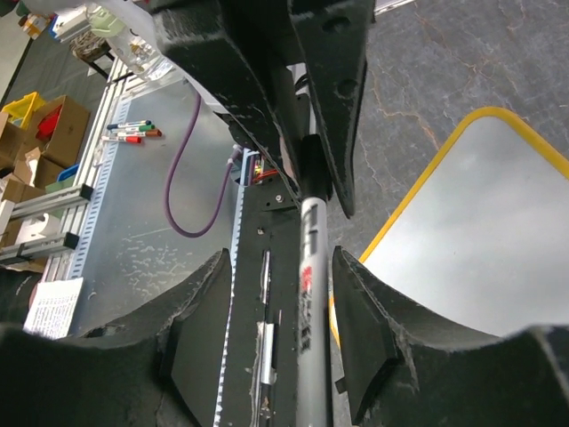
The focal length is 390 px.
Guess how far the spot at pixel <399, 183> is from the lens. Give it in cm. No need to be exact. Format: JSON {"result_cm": 48}
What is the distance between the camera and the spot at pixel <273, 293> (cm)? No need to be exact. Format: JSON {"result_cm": 50}
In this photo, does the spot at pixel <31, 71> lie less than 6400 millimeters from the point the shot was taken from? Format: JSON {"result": true}
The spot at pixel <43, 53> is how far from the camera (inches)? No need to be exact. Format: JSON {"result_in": 147}
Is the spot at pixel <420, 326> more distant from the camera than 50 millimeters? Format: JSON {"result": true}
